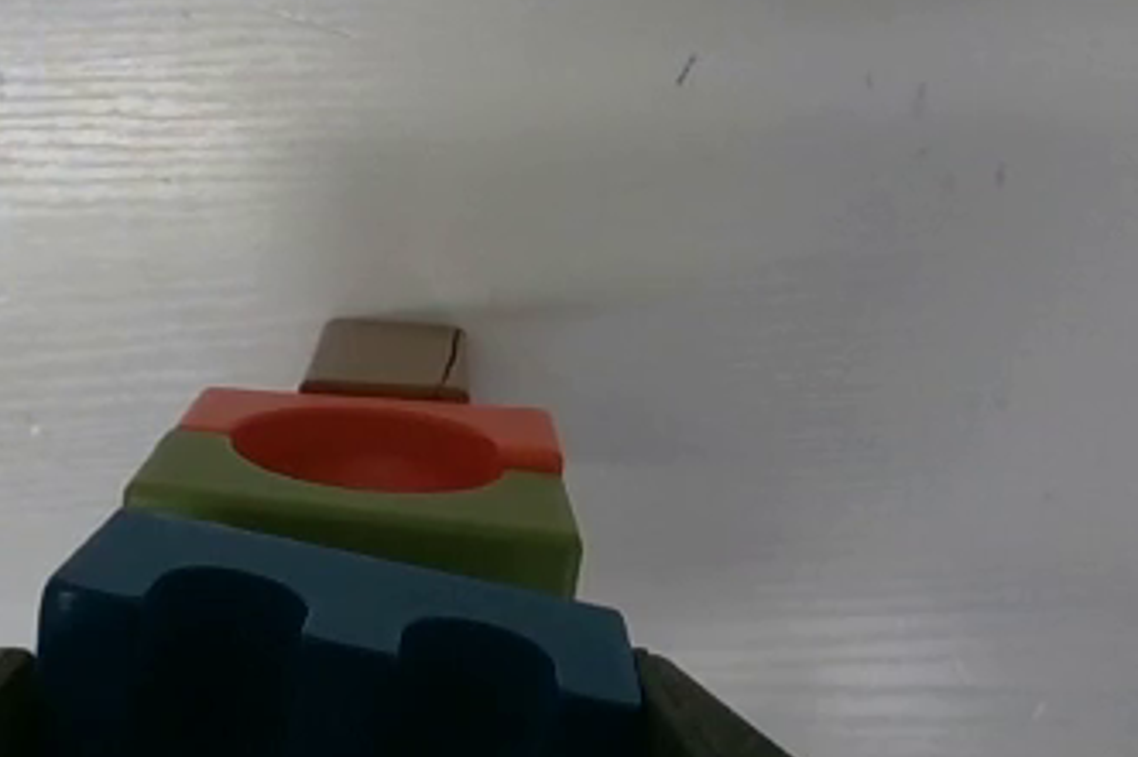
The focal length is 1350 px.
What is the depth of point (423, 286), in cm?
28.2
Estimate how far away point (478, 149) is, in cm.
27.3
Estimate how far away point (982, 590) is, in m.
0.297
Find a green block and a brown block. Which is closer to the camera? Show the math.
Green block: at (509, 529), depth ≈ 17.2 cm
Brown block: at (365, 357), depth ≈ 24.9 cm
Depths: 17.2 < 24.9
Answer: green block
